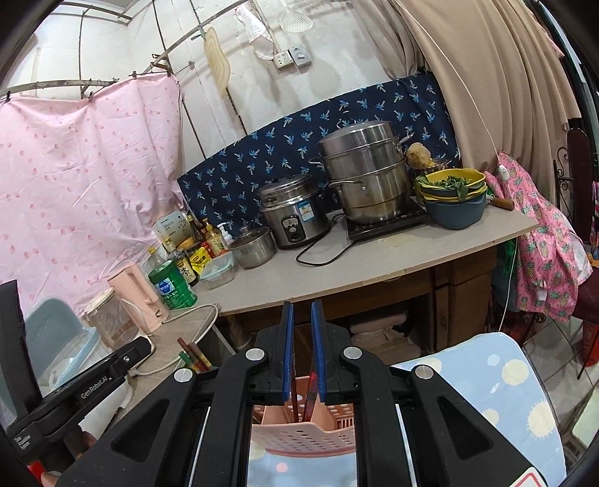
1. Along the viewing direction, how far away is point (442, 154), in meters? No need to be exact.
0.80 meters
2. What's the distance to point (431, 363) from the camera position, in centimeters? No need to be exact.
32 centimeters
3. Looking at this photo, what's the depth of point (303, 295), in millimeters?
622 millimeters
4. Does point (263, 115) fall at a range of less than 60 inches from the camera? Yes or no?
Yes
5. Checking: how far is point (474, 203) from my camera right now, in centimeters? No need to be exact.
52 centimeters
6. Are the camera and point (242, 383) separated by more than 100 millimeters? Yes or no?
No
